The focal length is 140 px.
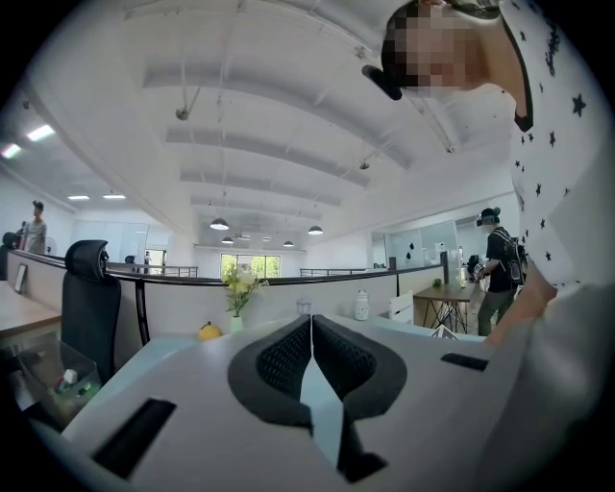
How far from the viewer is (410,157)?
286.3 cm

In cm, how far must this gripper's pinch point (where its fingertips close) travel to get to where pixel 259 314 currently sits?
67.8

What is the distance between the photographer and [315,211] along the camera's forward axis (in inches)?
234.84

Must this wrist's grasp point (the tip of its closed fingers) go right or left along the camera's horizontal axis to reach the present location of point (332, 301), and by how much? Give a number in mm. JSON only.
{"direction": "right", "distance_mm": 143}

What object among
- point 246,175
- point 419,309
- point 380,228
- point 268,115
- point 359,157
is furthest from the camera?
point 380,228

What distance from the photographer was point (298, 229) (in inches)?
264.14

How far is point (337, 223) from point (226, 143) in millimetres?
4371

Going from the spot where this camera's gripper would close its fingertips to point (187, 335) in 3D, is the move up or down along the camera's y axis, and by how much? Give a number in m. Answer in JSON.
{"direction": "down", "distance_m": 0.360}

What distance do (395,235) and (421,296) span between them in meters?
4.316

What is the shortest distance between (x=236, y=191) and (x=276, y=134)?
2.342 m

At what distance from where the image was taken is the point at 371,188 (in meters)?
4.260

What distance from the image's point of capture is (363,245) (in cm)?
460.2

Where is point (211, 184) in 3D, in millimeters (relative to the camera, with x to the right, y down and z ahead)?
(-2711, -1678, 3471)

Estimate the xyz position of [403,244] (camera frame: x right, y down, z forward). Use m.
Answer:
(3.361, 0.030, 4.649)

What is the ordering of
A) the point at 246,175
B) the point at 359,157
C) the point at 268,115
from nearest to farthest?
the point at 268,115, the point at 359,157, the point at 246,175

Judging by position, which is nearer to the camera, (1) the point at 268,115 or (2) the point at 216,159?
(1) the point at 268,115

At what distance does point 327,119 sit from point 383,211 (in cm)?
293.6

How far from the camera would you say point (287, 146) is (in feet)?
9.472

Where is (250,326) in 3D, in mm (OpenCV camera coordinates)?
(-287, 407, 631)

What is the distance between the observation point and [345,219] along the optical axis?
5.196 m

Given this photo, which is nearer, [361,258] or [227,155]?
[227,155]

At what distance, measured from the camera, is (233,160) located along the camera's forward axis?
3.079 meters

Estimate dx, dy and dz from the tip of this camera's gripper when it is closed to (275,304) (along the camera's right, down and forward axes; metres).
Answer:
(-0.179, 0.258, 0.596)

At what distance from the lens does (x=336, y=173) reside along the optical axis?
3740 mm

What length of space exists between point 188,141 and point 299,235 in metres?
5.247

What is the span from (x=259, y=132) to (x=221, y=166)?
1.509m

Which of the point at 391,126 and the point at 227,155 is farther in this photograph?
the point at 227,155
